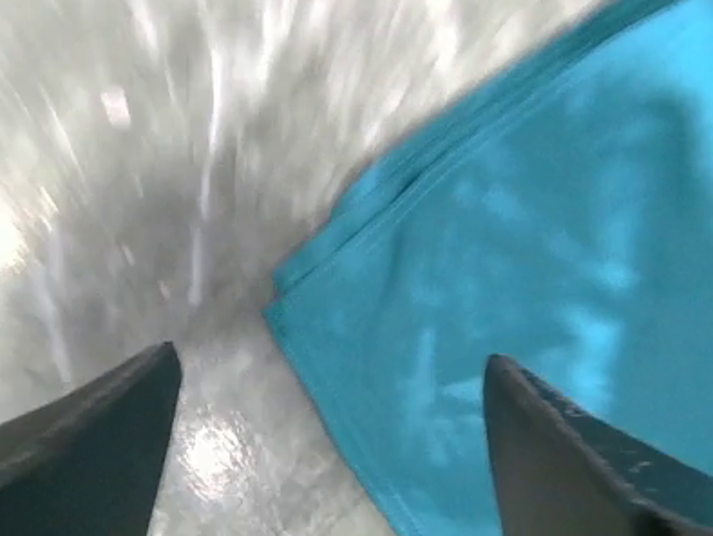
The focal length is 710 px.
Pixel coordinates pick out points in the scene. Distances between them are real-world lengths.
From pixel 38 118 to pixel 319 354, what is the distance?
0.12m

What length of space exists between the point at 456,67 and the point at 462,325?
0.10m

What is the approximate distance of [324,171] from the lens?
25.1 centimetres

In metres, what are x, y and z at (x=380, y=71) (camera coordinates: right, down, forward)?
(0.009, -0.071, 0.258)

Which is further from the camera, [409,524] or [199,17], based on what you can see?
[409,524]

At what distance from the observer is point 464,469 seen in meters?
0.27

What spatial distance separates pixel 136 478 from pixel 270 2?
17.3 centimetres

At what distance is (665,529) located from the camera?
6.3cm

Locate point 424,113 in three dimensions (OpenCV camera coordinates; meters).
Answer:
(0.025, -0.057, 0.264)

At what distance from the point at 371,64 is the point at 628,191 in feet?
0.40

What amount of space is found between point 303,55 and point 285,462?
5.62 inches

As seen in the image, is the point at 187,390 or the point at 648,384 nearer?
the point at 187,390

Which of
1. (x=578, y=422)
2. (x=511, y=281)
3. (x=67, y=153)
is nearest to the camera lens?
(x=578, y=422)

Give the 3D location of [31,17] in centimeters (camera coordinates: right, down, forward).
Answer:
(-9.9, -7.6, 21.6)

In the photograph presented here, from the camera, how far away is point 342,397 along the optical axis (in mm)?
251

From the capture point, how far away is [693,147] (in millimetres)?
304

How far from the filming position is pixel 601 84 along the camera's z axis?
0.940ft

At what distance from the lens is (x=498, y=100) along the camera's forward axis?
0.893 feet

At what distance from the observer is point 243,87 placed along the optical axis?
24.0 centimetres

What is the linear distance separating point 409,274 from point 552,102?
0.300 feet

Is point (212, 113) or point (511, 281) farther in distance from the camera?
point (511, 281)

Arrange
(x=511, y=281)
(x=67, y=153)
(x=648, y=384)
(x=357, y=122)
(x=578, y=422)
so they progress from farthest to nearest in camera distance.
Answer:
(x=648, y=384), (x=511, y=281), (x=357, y=122), (x=67, y=153), (x=578, y=422)

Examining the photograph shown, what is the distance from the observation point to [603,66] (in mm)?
286
